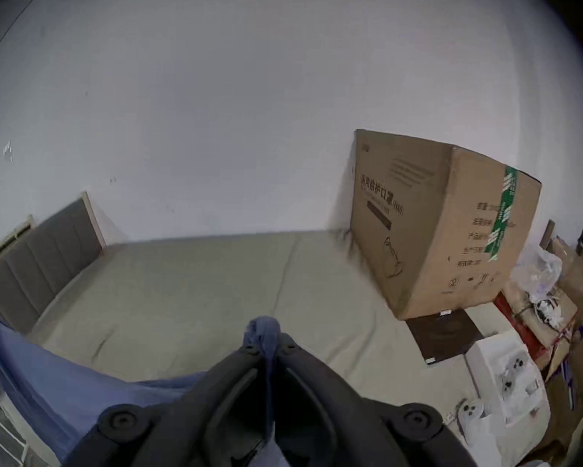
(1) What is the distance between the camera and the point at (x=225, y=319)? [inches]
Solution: 21.9 inches
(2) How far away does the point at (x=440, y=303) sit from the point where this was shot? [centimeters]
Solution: 52.6 centimeters
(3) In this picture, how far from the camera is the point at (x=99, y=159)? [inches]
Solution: 30.2 inches
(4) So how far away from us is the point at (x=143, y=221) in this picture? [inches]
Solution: 38.2 inches
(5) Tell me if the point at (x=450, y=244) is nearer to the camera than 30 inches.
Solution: yes
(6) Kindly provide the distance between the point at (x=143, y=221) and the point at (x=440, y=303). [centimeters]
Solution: 138.7 centimeters
